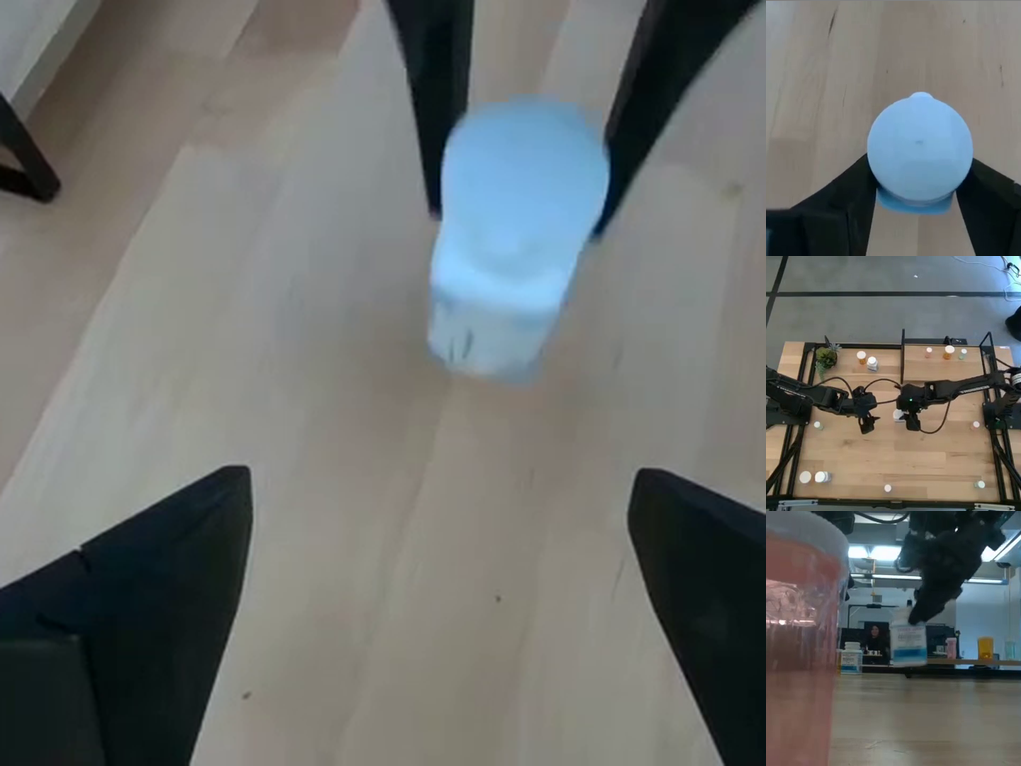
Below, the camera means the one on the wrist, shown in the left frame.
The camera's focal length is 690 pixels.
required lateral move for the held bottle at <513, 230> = right
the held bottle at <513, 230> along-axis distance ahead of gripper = 6.4cm
